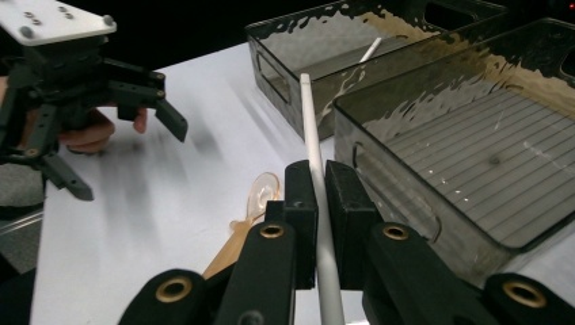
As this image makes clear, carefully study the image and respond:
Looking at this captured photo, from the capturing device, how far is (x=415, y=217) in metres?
0.19

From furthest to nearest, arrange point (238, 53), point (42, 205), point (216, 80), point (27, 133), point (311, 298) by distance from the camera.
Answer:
point (42, 205)
point (238, 53)
point (216, 80)
point (27, 133)
point (311, 298)

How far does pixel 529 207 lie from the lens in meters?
0.23

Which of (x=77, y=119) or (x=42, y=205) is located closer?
(x=77, y=119)

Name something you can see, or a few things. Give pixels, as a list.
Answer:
- chopstick [319, 178]

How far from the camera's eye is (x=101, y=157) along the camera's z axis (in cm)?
33.4

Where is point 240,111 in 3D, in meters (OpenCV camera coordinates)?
(-0.057, -0.065, 0.367)

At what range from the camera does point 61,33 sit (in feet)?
0.68

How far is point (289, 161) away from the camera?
0.972ft

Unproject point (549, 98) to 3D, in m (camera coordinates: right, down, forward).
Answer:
(0.281, -0.070, 0.311)

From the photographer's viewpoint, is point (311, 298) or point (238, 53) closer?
point (311, 298)

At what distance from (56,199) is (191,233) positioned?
0.16 metres

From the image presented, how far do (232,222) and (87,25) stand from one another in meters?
0.19

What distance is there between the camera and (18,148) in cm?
21.7

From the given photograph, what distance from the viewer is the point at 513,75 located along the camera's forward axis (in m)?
0.34

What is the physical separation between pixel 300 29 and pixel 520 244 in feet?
1.08

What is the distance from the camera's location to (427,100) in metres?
0.29

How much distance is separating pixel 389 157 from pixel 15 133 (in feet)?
0.89
